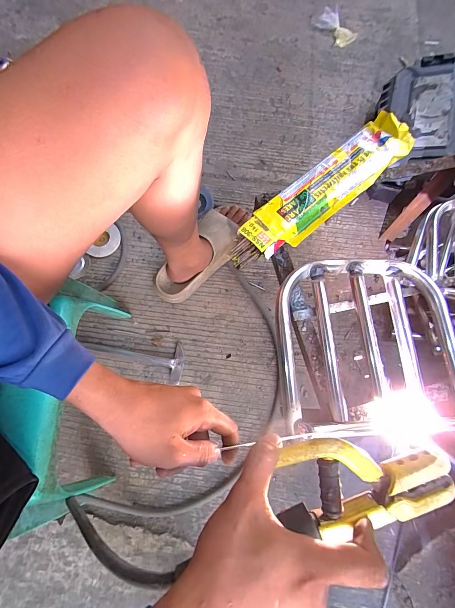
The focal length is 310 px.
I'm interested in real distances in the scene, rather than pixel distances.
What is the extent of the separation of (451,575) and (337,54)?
1426mm

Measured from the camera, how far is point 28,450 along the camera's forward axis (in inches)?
15.19

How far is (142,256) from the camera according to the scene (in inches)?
30.66

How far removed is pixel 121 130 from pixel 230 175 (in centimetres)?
65.6

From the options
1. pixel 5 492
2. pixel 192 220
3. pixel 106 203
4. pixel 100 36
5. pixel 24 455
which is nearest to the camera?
pixel 100 36

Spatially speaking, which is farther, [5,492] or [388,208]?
[388,208]

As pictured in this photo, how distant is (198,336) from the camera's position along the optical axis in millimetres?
722

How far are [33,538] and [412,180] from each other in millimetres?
1131

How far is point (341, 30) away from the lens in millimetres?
1023

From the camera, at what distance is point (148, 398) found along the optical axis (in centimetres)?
27.2

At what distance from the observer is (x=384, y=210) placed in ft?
2.711

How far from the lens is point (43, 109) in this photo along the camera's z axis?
0.765 ft

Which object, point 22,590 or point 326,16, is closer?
point 22,590

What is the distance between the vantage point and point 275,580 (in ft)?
0.673

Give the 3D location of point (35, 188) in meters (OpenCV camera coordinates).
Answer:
(-0.164, -0.099, 0.261)

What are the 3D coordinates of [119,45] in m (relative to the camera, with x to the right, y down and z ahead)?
(-0.077, -0.184, 0.219)

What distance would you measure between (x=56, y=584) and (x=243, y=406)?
0.476m

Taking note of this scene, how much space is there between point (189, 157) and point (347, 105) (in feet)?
2.820

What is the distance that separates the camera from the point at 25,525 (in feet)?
1.419

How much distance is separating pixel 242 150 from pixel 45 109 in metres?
0.738

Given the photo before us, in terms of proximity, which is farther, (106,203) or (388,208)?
(388,208)

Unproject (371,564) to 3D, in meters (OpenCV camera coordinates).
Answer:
(0.099, 0.178, 0.210)

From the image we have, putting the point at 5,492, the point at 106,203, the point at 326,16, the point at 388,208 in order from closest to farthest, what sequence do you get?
the point at 106,203 → the point at 5,492 → the point at 388,208 → the point at 326,16
